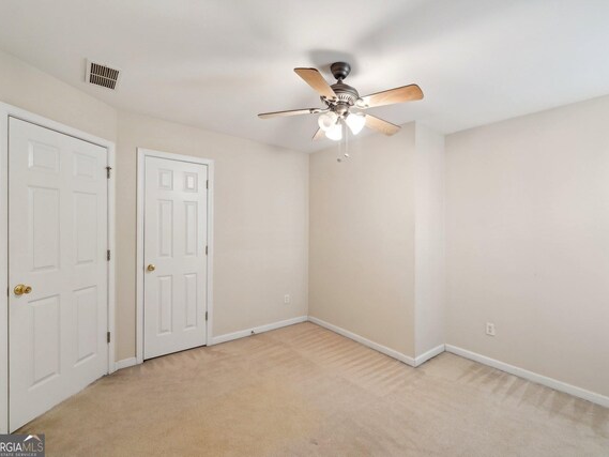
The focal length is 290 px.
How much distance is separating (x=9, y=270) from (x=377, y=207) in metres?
3.14

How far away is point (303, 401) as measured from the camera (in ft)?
7.57

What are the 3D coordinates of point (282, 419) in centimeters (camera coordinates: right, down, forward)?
(-16, 139, 211)

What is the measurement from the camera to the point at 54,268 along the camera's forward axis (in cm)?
231

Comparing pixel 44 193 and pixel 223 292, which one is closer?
pixel 44 193

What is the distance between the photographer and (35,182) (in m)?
2.16

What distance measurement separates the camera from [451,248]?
3159mm

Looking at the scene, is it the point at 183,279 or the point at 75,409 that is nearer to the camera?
the point at 75,409

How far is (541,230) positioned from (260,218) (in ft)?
10.0

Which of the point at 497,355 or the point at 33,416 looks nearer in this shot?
the point at 33,416

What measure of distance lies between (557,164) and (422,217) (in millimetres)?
1212

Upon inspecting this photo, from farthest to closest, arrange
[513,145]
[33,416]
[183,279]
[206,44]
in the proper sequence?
[183,279] → [513,145] → [33,416] → [206,44]

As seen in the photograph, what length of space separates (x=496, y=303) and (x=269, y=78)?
9.72 feet

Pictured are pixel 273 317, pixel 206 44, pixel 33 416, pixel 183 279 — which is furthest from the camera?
pixel 273 317

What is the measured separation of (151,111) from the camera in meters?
2.88

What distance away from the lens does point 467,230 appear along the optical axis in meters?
3.02

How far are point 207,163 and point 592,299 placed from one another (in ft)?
12.8

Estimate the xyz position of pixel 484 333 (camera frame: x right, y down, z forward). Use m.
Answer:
(1.88, 1.09, 2.88)

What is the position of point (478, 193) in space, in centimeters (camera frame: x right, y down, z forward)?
(184, -37, 291)

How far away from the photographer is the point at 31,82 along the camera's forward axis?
83.2 inches

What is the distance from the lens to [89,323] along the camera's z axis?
2.60 metres

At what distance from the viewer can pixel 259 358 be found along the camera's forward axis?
121 inches

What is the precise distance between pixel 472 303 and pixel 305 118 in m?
2.62
